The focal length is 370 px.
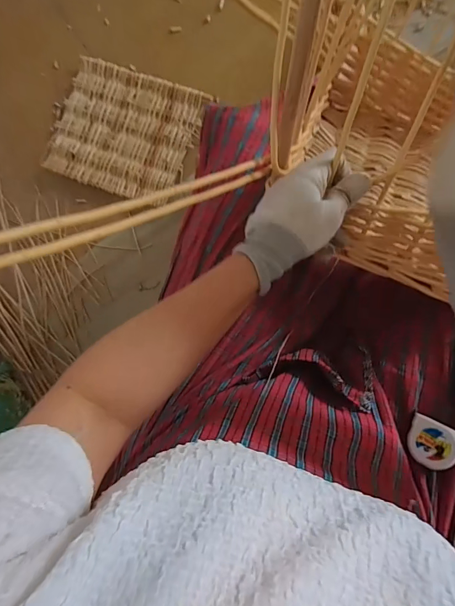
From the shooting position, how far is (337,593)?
18.7 cm

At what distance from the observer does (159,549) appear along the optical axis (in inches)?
7.04

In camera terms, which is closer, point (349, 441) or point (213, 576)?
point (213, 576)

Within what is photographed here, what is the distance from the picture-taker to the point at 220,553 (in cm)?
18.4

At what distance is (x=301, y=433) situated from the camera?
1.192 feet

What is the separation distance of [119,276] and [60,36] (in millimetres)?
567

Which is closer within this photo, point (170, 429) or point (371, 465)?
point (371, 465)

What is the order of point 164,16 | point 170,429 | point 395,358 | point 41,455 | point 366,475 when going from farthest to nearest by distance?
point 164,16, point 395,358, point 170,429, point 366,475, point 41,455

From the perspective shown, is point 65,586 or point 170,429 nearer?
point 65,586

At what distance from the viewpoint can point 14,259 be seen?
193mm

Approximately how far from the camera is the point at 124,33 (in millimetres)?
853

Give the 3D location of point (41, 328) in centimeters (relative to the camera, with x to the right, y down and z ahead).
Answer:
(-43.9, 6.0, 88.0)

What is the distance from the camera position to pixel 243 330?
0.463 m

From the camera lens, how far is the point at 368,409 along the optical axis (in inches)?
16.36

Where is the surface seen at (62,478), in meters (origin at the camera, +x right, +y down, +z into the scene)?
(-0.098, 0.105, 0.222)

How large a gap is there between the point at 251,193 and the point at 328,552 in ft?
1.212

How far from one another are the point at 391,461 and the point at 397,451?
0.51 inches

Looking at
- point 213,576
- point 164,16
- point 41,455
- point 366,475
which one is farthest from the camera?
point 164,16

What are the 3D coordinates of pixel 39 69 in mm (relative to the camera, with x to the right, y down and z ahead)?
(-435, -541, 863)

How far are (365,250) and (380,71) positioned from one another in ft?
1.012

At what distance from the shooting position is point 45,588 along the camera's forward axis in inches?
5.70

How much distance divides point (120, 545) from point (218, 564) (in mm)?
48

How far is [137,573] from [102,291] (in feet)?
2.465
